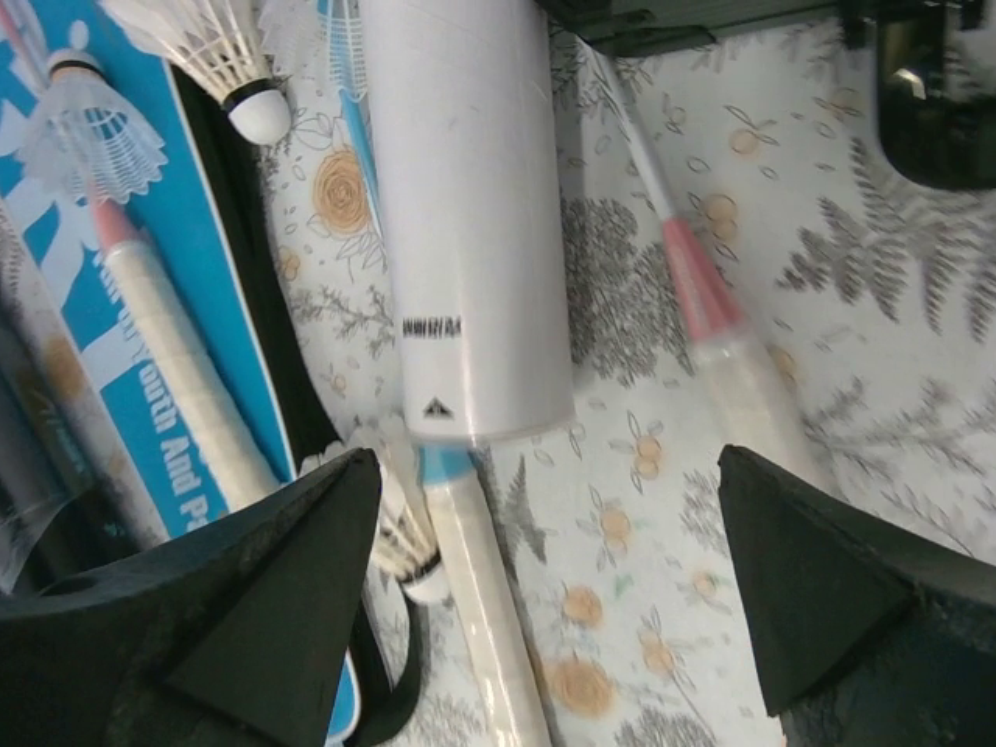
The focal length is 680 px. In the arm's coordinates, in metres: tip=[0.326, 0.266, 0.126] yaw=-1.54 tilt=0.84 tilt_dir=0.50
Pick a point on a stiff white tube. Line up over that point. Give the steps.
Stiff white tube: at (455, 498)
Spot straight below the gripper: (697, 386)
Offset right in the image ≈ -0.100 m
Offset up in the image ≈ -0.052 m
Image right, in the arm's axes = (cos(yaw), sin(yaw)) = (cos(-1.54), sin(-1.54)) = (0.031, -1.000)
Image up, in the arm's axes = (-sin(yaw), cos(yaw)) = (1.000, 0.031)
Move = offset right × image right + offset up × image up = -0.100 × (0.031, -1.000) + (-0.052) × (1.000, 0.031) = (-0.055, 0.098) m
Target = tip + move = (0.326, 0.266) + (-0.055, 0.098) = (0.271, 0.364) m
Distance to move = √((-0.055)² + 0.098²) = 0.112 m
Already lined up (within 0.02 m)? 0.112 ≥ 0.02, so no
